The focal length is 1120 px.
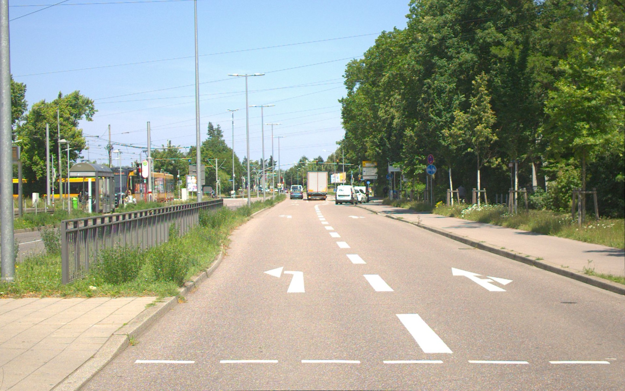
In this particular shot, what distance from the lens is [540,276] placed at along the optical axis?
62.8 feet

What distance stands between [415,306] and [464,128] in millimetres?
36171

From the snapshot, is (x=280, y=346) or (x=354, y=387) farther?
(x=280, y=346)

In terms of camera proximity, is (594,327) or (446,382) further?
(594,327)

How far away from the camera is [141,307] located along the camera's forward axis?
1301 centimetres

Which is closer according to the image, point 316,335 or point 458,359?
point 458,359

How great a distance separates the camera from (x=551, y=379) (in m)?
8.94

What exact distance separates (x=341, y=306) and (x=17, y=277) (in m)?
4.40

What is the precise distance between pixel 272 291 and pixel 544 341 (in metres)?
5.90

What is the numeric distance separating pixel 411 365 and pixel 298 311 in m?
4.14

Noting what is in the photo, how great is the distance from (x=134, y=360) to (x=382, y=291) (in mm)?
6801

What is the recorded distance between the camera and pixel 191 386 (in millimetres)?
8495

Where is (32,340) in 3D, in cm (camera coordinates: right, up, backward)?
(-258, -138, -1038)

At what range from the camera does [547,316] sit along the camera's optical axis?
13.1m

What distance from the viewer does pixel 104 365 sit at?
30.3ft

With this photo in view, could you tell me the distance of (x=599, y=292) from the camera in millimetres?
16135

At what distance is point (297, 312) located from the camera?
13.4m

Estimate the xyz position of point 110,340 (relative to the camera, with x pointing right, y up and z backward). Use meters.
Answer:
(-1.86, -1.37, -10.36)

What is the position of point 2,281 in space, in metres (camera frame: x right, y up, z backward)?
(-4.39, -1.27, -15.87)

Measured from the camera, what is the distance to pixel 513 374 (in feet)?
29.9

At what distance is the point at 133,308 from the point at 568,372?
5604 millimetres

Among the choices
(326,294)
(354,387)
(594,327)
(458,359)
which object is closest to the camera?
(354,387)

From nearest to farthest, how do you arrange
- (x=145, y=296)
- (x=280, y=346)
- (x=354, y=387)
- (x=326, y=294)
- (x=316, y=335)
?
(x=354, y=387), (x=280, y=346), (x=316, y=335), (x=145, y=296), (x=326, y=294)
